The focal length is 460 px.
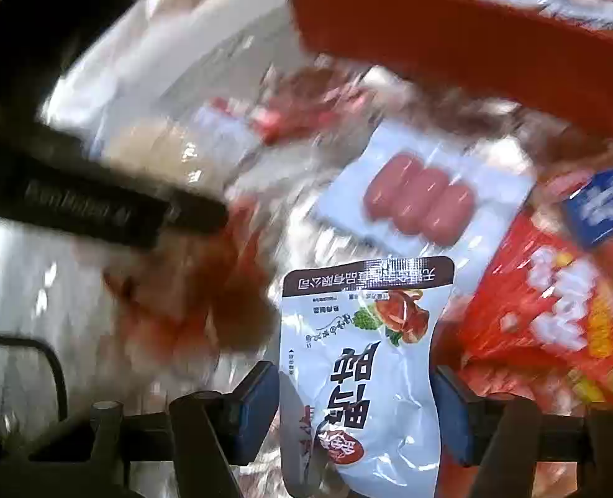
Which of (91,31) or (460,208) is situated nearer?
(460,208)

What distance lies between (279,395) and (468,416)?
2.31 inches

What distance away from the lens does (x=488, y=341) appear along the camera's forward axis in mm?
173

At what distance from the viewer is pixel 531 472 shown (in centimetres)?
6.1

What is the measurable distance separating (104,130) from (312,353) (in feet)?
0.90

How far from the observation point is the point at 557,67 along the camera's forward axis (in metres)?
0.21

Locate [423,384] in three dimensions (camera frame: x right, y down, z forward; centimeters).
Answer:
(3.2, 3.8, 12.2)

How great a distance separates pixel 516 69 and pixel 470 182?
0.08 meters

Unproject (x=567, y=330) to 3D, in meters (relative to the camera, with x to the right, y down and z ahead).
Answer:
(0.106, 0.033, 0.166)

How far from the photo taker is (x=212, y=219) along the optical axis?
173 millimetres

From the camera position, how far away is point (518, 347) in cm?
16.4

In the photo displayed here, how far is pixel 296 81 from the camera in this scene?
0.978ft

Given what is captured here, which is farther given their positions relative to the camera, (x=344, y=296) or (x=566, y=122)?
(x=566, y=122)

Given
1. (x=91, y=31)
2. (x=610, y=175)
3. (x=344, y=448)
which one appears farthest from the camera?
(x=91, y=31)

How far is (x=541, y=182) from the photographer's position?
22.1cm

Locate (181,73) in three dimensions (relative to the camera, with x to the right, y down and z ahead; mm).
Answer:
(-99, -136, 335)

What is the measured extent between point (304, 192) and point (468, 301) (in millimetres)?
106

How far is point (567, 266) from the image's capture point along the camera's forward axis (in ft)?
0.61

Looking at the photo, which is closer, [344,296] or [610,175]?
[344,296]

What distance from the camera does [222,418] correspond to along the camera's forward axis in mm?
99

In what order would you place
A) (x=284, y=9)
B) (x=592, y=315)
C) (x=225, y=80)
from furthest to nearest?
1. (x=284, y=9)
2. (x=225, y=80)
3. (x=592, y=315)

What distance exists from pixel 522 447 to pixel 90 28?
510 mm

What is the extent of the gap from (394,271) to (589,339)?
9.5cm
